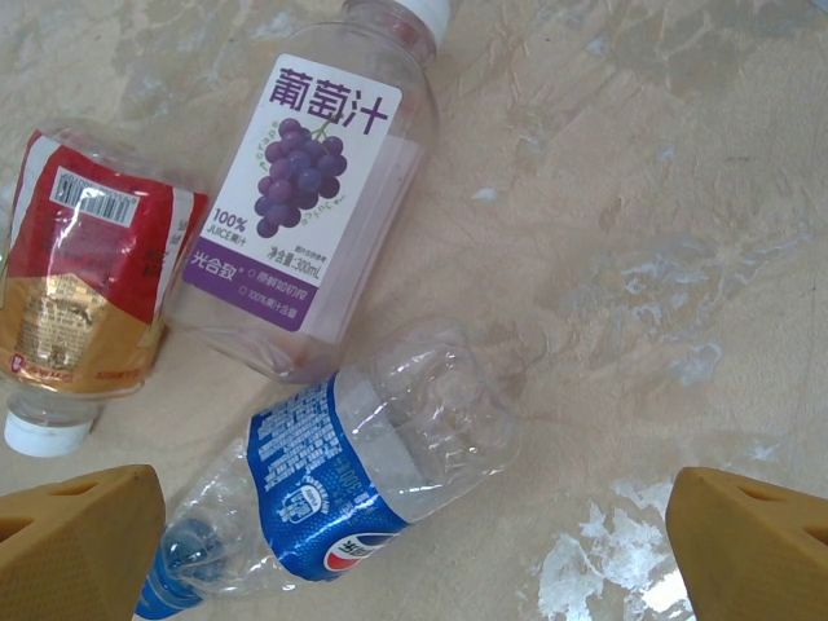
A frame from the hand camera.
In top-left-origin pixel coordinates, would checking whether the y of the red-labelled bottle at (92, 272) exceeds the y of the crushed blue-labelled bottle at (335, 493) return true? no
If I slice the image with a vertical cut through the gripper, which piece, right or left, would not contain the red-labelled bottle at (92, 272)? right
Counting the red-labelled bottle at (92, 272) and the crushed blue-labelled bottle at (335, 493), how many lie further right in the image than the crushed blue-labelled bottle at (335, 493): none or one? none
